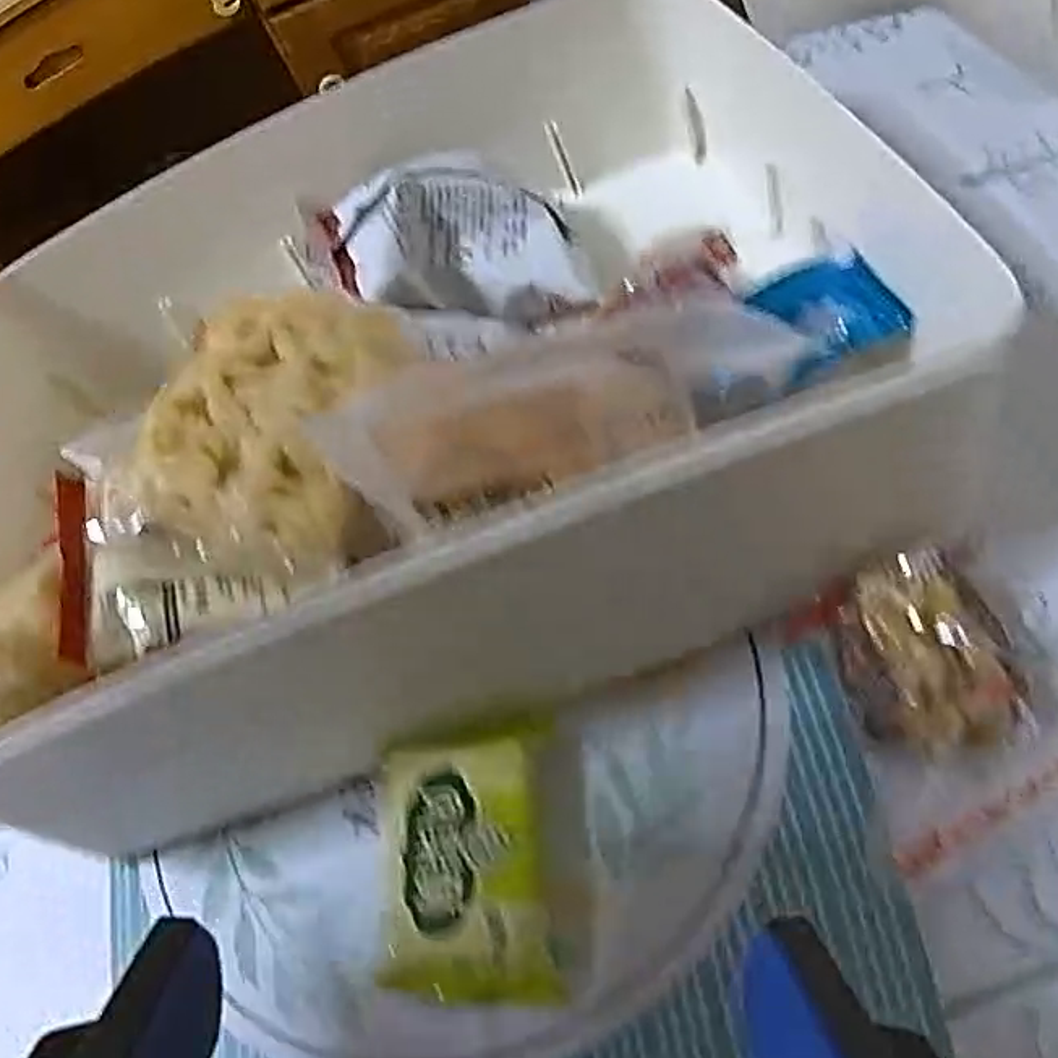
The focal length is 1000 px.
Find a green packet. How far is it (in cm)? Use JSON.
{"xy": [464, 856], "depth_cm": 24.5}
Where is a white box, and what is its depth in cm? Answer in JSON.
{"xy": [689, 123], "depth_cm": 35.4}
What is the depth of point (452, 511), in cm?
19.8
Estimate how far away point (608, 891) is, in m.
0.246
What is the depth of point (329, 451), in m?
0.188
